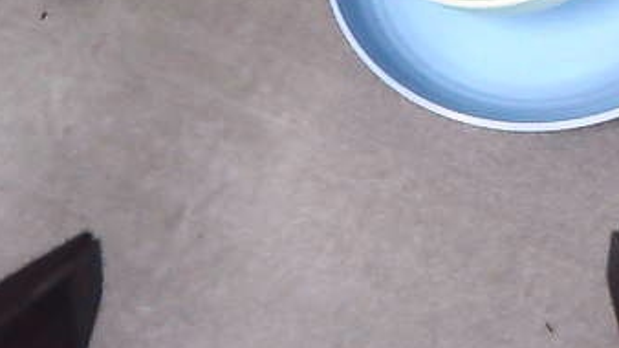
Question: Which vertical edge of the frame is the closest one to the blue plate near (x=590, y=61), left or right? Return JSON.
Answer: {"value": "right"}

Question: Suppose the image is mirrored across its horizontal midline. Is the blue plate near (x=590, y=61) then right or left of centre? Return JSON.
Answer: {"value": "right"}

